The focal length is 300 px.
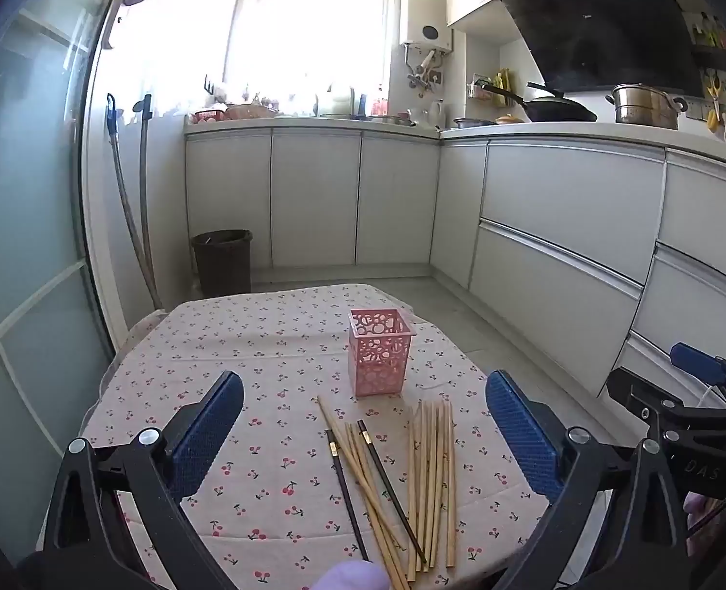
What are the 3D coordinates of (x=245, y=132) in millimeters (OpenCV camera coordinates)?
(-514, -702, 1091)

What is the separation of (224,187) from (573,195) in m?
1.324

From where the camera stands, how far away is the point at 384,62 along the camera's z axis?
1.571 metres

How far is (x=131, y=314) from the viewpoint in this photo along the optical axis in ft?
2.046

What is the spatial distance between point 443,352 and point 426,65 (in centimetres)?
191.9

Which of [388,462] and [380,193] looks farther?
[380,193]

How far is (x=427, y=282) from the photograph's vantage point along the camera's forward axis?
1563 mm

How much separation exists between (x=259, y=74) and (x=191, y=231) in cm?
118.6

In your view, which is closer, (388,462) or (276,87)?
(388,462)

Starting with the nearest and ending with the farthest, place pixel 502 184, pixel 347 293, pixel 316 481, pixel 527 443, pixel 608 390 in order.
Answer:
pixel 527 443, pixel 608 390, pixel 316 481, pixel 347 293, pixel 502 184

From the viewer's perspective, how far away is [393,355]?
0.383 m

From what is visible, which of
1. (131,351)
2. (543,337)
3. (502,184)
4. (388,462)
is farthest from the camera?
(502,184)

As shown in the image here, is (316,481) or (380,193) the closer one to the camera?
(316,481)

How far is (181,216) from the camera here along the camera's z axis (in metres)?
1.094

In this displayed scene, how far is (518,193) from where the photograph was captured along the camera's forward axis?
0.872 m

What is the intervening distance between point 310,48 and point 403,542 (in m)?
2.308

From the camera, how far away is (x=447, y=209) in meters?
1.350

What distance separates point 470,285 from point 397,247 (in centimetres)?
44.8

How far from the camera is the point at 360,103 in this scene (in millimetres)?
1567

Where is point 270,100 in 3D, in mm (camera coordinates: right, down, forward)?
(-591, -1219, 1530)

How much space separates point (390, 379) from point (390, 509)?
18.8cm

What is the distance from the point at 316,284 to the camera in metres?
1.441

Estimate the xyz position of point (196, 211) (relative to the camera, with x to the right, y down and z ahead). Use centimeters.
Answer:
(-75.6, -37.7, 117.1)
